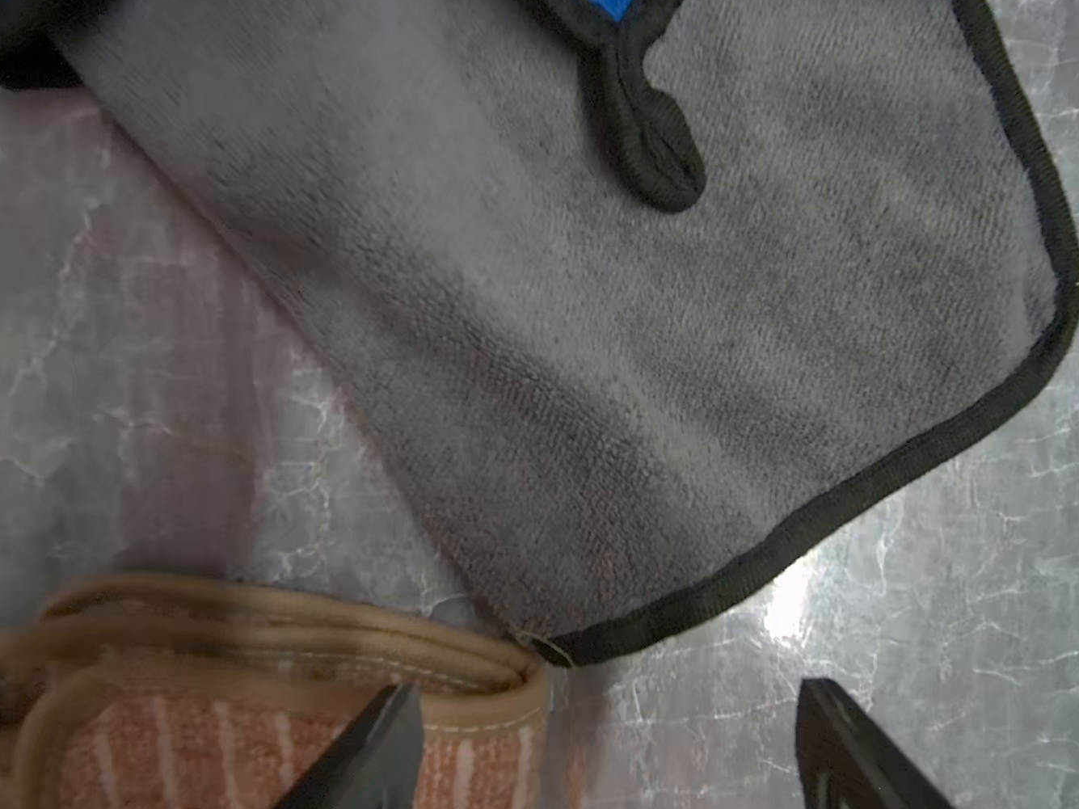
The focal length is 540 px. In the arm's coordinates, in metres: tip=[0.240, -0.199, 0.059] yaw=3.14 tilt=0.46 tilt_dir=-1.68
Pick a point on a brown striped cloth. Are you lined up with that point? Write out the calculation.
Brown striped cloth: pixel (132, 724)
Spot straight below the gripper: (599, 599)
Error right in the picture ≈ -0.102 m
Error up in the picture ≈ -0.015 m
Picture right, in the arm's axes = (cos(yaw), sin(yaw)) = (cos(3.14), sin(3.14)) = (-1.000, 0.002)
Picture up, in the arm's axes = (-sin(yaw), cos(yaw)) = (-0.002, -1.000)
Move = error right * picture right + error up * picture up = -0.102 * (-1.000, 0.002) + (-0.015) * (-0.002, -1.000) = (0.102, 0.015) m
Goal = tip + move = (0.240, -0.199) + (0.102, 0.015) = (0.342, -0.184) m
Distance to move = sqrt(0.102^2 + 0.015^2) = 0.103 m
Lined up (within 0.02 m)? 0.103 >= 0.02, so no
